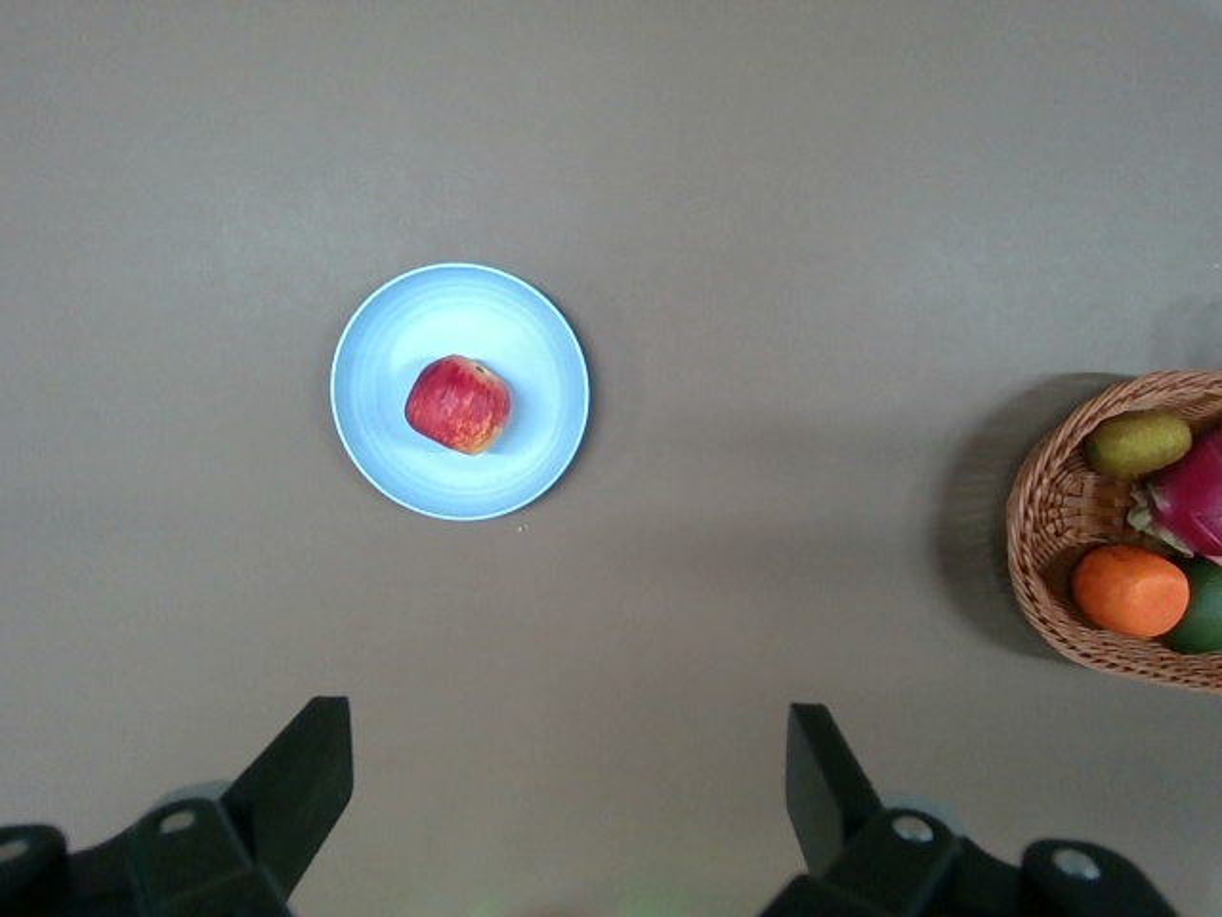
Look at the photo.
What's the 3D distance the blue plate at (472, 310) to the apple at (455, 409) (m)? 0.096 m
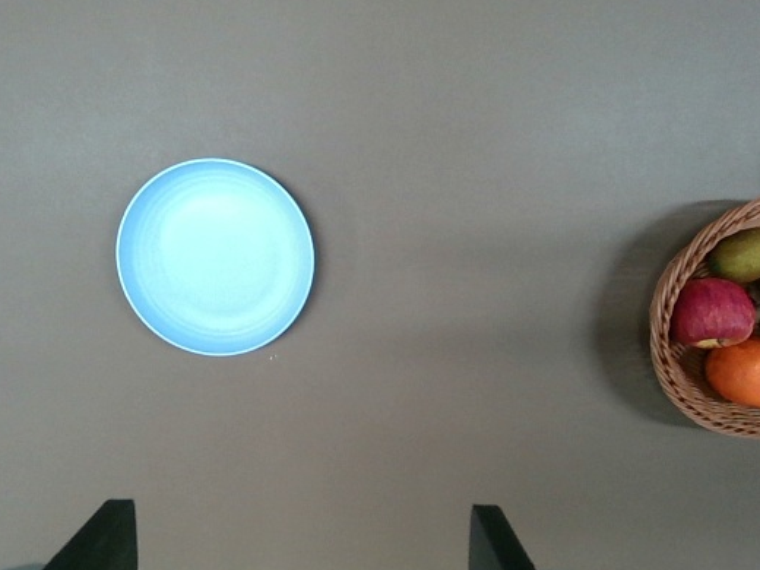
What's the 3D distance the apple at (712, 313) to the blue plate at (215, 255) (m)? 0.483 m
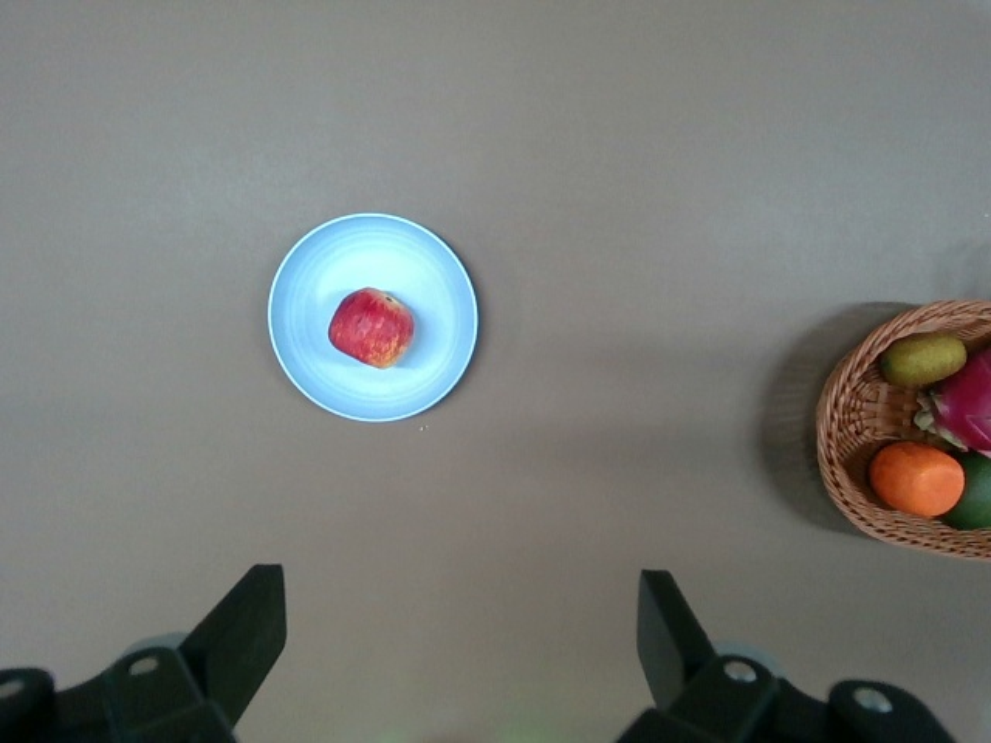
What's the 3D distance the yellow-green fruit at (920, 359) to the apple at (369, 332) (m)? 0.501 m
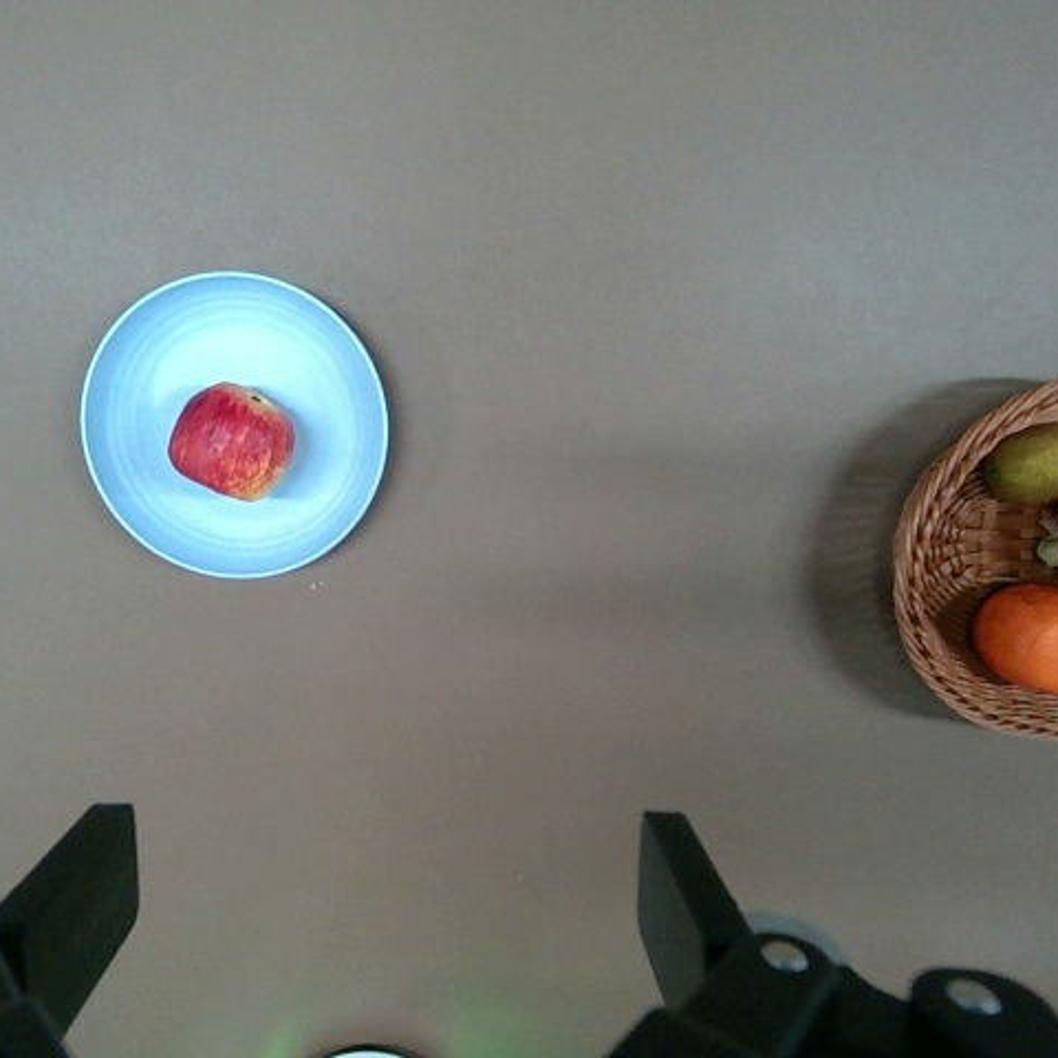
What's the 3D distance the yellow-green fruit at (1045, 461) to the apple at (232, 439) (m)? 0.498 m
